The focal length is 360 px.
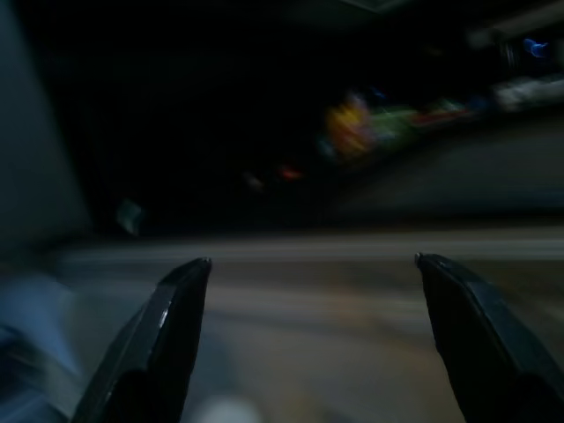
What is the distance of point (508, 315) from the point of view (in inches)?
2.86

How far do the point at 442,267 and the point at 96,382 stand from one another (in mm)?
82

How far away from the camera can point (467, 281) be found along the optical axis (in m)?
0.082

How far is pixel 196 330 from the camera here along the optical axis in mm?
96

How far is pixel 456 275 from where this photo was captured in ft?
0.279

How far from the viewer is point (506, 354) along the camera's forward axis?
7.0 cm

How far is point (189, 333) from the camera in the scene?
0.088m

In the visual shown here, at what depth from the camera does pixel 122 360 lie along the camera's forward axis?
0.067m

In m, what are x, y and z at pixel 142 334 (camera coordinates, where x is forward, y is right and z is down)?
(0.072, -0.028, 0.026)

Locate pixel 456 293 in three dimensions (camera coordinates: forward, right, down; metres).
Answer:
(0.083, 0.042, 0.020)

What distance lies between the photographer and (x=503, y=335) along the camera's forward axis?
0.071 meters

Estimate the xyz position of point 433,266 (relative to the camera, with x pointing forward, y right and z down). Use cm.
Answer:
(9.6, 4.1, 1.6)

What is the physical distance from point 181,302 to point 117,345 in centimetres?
1.6

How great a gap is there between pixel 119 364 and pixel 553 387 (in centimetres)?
7.7

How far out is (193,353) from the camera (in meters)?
0.092
